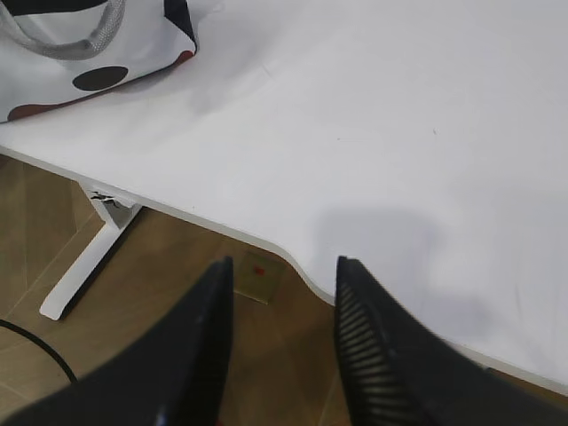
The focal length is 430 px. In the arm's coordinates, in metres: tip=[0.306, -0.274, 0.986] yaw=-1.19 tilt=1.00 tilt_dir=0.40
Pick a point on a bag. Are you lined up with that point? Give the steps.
Bag: at (67, 51)
Going straight down, the gripper lands at: (283, 396)
Gap right in the image ≈ -0.170 m
Gap up in the image ≈ 0.248 m
Image right, in the arm's axes = (cos(yaw), sin(yaw)) = (cos(-1.19), sin(-1.19)) = (0.372, -0.928)
Image up, in the arm's axes = (-sin(yaw), cos(yaw)) = (0.928, 0.372)
Move = gap right × image right + gap up × image up = -0.170 × (0.372, -0.928) + 0.248 × (0.928, 0.372) = (0.167, 0.250) m
Goal = tip + move = (0.306, -0.274) + (0.167, 0.250) = (0.473, -0.024) m
Distance to move = √(0.167² + 0.250²) = 0.301 m
Lined up (within 0.02 m)? 0.301 ≥ 0.02, so no
